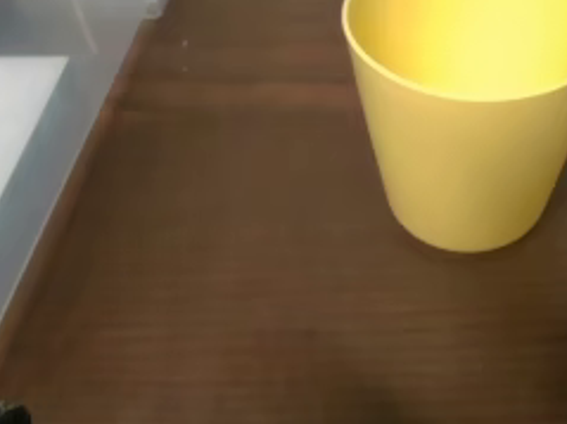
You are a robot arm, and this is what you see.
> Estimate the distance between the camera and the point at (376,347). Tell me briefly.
23.7cm or so.
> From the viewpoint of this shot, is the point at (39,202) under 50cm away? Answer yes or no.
Yes.
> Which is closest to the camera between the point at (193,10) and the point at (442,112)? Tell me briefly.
It looks like the point at (442,112) is nearer.
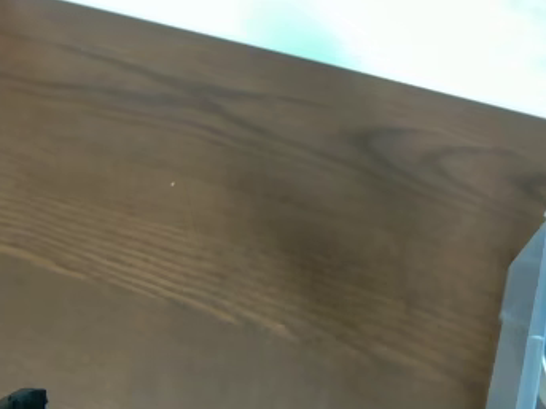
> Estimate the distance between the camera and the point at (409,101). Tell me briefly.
64.7cm or so.
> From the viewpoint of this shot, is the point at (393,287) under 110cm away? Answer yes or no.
Yes.
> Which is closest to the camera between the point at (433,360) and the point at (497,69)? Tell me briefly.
It looks like the point at (433,360) is nearer.
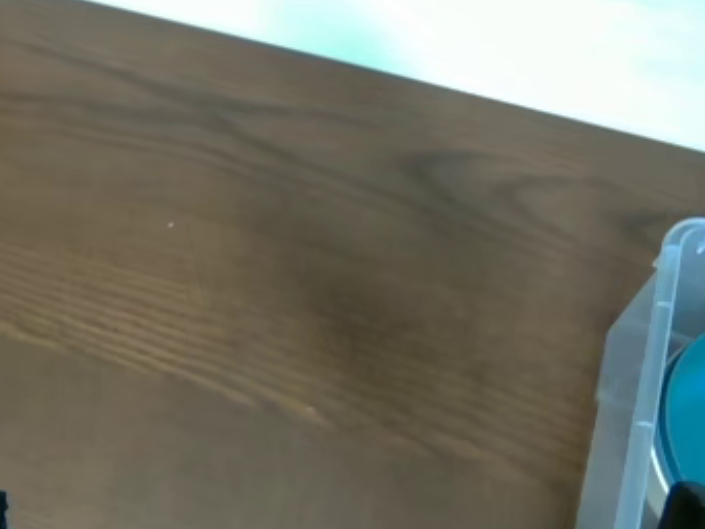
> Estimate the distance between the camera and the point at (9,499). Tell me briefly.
45.9cm or so.
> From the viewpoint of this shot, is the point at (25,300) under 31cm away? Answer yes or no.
No.
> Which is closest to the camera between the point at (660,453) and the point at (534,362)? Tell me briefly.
It looks like the point at (660,453) is nearer.
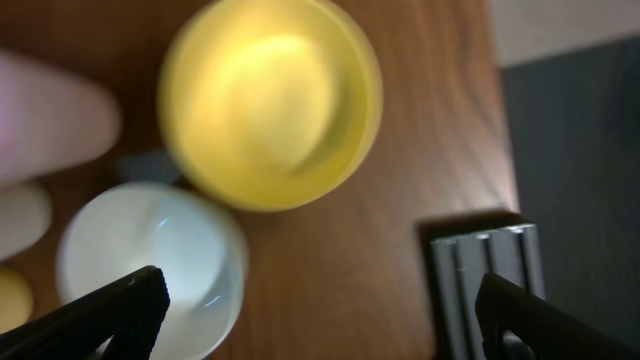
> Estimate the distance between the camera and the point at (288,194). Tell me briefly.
20.3cm or so.
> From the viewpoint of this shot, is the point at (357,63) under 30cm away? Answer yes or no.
Yes.
